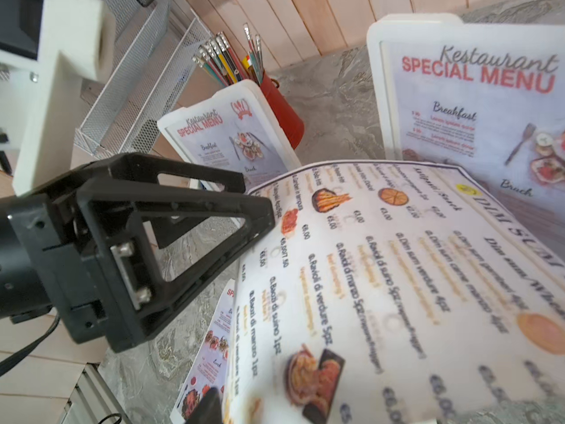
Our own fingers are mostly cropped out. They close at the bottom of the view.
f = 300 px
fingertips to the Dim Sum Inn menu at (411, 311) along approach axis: 18 mm
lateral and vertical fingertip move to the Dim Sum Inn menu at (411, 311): 39 mm to the right; 19 mm up
